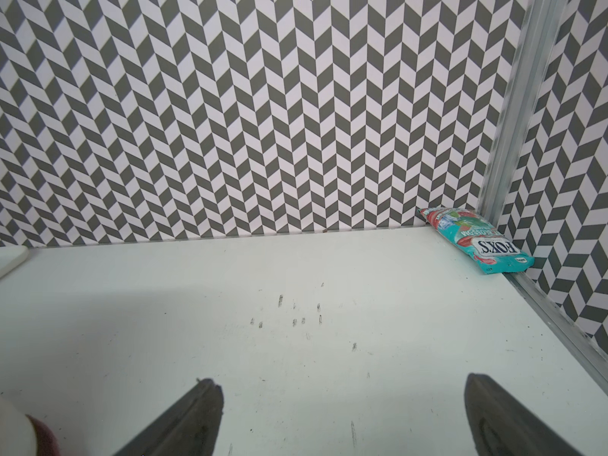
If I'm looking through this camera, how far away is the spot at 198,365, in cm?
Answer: Maybe 26.7 cm.
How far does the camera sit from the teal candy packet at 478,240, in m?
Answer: Looks like 0.370 m.
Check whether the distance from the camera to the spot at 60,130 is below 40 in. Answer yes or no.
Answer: Yes.
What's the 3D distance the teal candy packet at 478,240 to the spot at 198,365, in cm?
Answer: The distance is about 40.4 cm.
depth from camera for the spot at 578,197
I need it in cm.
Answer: The depth is 28.9 cm.
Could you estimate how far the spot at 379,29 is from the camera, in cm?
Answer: 35.2 cm.
